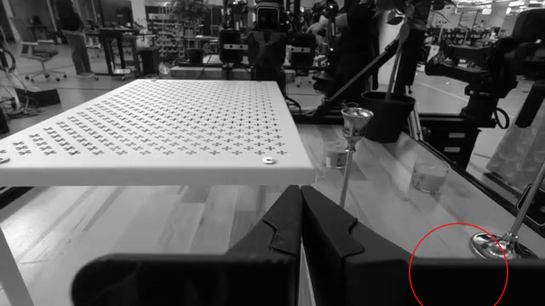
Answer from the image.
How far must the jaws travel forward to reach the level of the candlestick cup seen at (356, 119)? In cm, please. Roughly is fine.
18
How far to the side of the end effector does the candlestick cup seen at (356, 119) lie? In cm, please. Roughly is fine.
right: 7
